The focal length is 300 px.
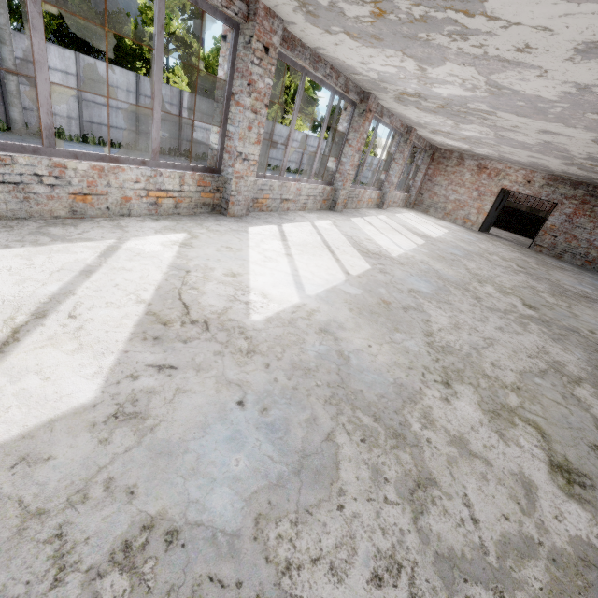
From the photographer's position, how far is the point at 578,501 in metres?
2.00

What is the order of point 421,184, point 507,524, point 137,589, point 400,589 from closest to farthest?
point 137,589
point 400,589
point 507,524
point 421,184

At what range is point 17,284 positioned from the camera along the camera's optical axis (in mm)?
2445

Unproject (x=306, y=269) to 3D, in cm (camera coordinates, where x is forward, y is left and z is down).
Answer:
(441, -10, -43)

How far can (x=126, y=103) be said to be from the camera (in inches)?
647

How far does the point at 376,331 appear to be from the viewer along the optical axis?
333 centimetres

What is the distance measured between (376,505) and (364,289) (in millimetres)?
3043

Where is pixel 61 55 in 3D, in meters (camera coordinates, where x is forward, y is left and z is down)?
(13.56, 10.79, -11.04)

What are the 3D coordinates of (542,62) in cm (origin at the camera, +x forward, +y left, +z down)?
(371, -302, -294)

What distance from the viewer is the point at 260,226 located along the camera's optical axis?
18.9 feet

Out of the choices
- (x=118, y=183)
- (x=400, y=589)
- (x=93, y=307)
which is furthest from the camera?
(x=118, y=183)

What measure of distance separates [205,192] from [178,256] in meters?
2.14

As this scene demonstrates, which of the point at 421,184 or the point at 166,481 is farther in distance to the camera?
the point at 421,184

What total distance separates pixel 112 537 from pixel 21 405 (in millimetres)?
912

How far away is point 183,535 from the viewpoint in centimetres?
129

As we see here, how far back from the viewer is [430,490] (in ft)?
5.87

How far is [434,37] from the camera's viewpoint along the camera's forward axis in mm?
3906

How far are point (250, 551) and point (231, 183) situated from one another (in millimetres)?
5368

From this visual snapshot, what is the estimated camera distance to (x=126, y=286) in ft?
9.28

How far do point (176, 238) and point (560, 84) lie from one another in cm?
578

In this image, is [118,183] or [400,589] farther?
[118,183]

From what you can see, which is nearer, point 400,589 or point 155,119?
point 400,589

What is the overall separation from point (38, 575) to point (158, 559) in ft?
1.31
